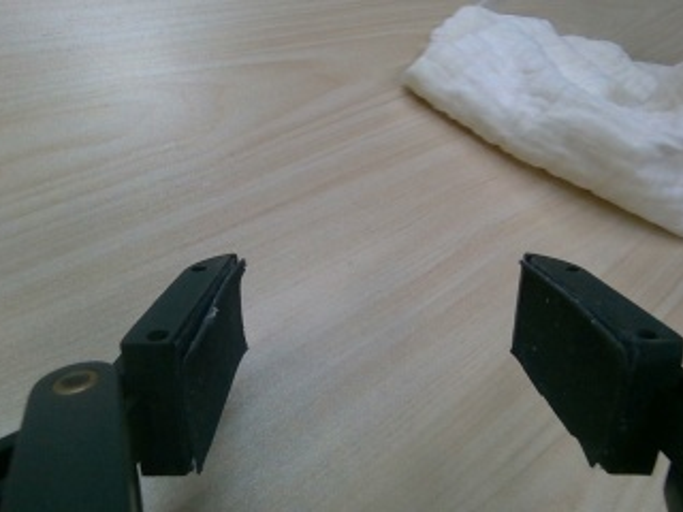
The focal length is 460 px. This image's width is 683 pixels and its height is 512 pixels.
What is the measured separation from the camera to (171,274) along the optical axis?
0.137 meters

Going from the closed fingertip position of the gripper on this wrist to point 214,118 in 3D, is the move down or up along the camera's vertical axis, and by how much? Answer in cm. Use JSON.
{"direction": "up", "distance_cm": 6.0}

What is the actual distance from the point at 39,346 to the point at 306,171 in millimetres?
101

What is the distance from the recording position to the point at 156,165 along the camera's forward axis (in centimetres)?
15.7

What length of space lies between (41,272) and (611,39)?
35.9cm

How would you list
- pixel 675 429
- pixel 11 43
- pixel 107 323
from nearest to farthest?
pixel 675 429 → pixel 107 323 → pixel 11 43

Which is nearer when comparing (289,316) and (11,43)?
(289,316)

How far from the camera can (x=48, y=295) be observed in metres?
0.124

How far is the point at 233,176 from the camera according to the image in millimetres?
163

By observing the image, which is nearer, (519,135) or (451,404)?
(451,404)

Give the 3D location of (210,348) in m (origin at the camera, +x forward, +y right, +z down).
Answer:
(0.077, -0.022, 0.016)

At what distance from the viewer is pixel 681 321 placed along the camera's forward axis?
18.1cm

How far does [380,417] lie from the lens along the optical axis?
13.0 centimetres

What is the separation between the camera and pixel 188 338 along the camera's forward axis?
7.0 cm

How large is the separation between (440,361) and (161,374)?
0.098 m

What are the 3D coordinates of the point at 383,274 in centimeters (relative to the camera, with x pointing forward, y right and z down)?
(15.7, 1.4, 0.6)

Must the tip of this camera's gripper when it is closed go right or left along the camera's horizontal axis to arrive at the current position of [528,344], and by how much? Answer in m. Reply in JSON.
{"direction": "right", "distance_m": 0.030}

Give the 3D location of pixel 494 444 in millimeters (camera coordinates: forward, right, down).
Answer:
(134, 44, 55)

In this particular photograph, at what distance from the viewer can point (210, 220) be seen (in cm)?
15.0

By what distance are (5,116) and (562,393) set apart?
18.1cm

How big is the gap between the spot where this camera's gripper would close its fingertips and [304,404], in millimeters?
40

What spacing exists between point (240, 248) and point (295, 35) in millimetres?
126

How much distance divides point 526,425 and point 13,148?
18.2cm

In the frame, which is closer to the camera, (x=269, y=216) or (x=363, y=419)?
(x=363, y=419)

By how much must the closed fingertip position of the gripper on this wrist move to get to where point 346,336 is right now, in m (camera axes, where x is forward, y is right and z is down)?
(0.027, -0.006, 0.017)

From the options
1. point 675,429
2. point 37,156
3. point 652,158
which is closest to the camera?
point 675,429

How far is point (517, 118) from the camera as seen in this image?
0.207 m
